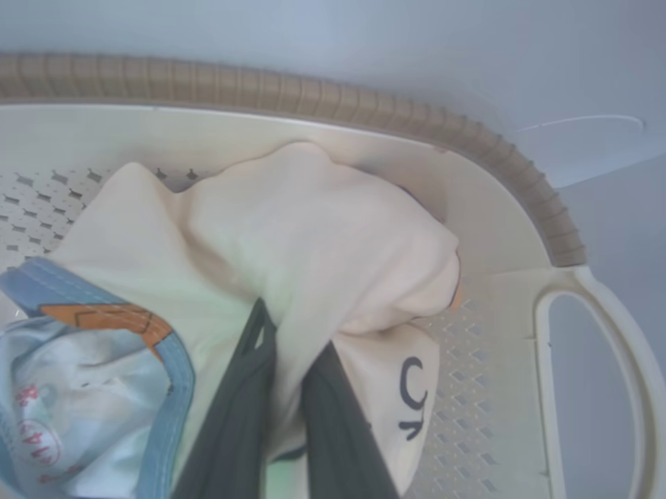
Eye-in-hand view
Is point x=531, y=127 farther from the camera than point x=653, y=69? True or false? -> true
Which is the more distant of point x=433, y=79 and point x=579, y=93? -> point x=579, y=93
Does point x=560, y=85 lie beyond 290mm of the camera? True or false? -> false
Distance, point x=560, y=120 to point x=531, y=127? -> roughly 13mm
